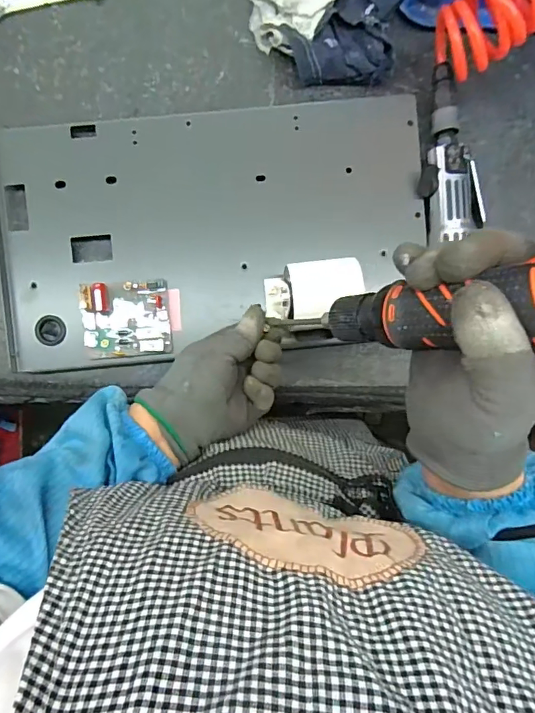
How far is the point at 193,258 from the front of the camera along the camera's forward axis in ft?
1.550

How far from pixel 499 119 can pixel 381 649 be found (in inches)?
21.09

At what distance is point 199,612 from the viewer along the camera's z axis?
17.1 cm

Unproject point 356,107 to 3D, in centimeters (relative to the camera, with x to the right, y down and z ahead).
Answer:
(8.7, -24.8, 49.0)

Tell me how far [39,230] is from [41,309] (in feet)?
0.254

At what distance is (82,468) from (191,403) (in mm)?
92

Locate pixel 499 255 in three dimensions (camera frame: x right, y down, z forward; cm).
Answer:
(11.6, -5.0, 24.6)

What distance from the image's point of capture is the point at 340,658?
162mm

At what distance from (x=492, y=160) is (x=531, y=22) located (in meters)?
0.127

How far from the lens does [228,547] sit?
0.660 ft

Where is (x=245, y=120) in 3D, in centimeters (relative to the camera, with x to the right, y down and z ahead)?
(-2.4, -23.3, 47.9)

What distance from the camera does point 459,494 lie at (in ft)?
0.951

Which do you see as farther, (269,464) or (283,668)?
(269,464)

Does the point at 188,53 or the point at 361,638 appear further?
the point at 188,53

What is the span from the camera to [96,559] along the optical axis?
0.630ft

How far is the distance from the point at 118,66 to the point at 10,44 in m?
0.111

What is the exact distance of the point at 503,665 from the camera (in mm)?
183

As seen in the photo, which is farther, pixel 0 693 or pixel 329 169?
pixel 329 169

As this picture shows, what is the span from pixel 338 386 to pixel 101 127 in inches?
13.79

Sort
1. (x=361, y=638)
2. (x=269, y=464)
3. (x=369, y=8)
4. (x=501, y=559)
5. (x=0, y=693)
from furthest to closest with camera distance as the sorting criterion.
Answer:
(x=369, y=8) → (x=269, y=464) → (x=501, y=559) → (x=361, y=638) → (x=0, y=693)

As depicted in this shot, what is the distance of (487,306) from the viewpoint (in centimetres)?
21.6

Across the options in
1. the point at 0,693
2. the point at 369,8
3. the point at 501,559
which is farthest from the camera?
the point at 369,8

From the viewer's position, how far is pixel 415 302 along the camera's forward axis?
27.0cm
